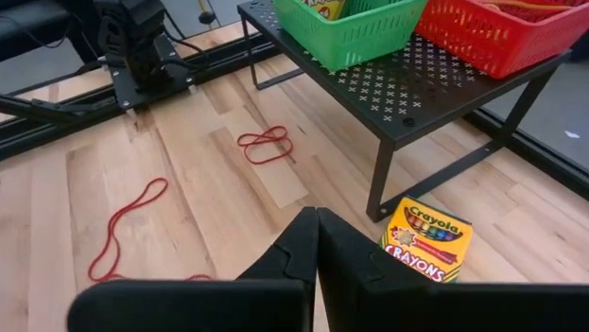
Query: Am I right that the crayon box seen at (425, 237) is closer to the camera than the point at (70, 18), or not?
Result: Yes
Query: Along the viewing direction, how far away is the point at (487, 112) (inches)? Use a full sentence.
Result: From the viewpoint of this photo, the point at (487, 112) is 16.2 in away.
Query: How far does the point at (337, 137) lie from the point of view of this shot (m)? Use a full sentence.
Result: Looking through the camera, the point at (337, 137) is about 0.432 m away.
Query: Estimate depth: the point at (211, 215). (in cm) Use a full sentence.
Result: The point at (211, 215) sits 36.5 cm from the camera.
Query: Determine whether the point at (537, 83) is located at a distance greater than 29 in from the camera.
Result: No
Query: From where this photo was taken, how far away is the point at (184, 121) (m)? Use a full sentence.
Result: From where the picture was taken, the point at (184, 121) is about 0.482 m away.
